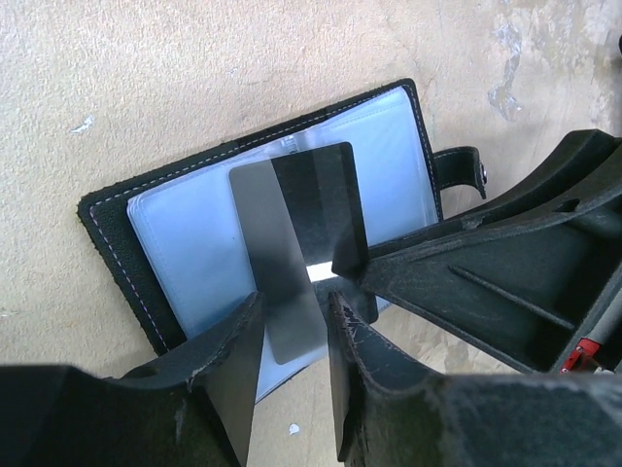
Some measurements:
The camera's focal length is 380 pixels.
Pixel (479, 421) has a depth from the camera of 3.1 cm.
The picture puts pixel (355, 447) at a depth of 6.8 cm.
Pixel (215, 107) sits 13.9 cm from the camera.
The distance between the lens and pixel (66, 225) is 11.8 cm.
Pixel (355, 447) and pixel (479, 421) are 4.4 cm apart.
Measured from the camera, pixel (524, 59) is 24.5 cm away.
